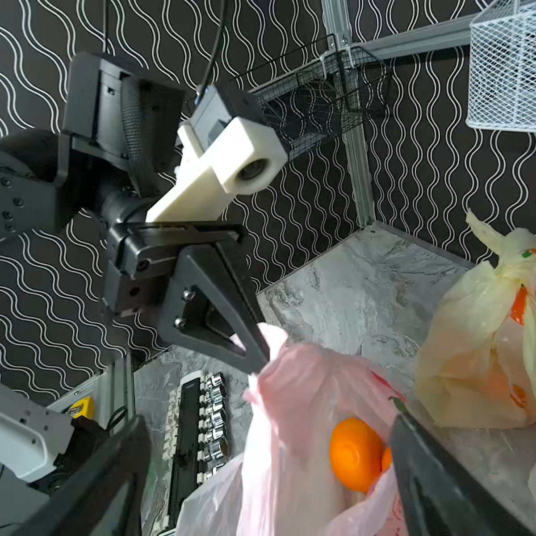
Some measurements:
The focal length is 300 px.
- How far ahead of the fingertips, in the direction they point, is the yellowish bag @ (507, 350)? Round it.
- Approx. 0.21m.
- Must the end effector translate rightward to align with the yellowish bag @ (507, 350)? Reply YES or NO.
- YES.
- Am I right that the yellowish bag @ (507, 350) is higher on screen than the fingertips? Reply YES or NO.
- YES.
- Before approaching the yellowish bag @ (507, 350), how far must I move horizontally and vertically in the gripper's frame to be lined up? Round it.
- 0.27m to the right, 0.15m down.
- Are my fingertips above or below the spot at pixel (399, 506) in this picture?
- Above.
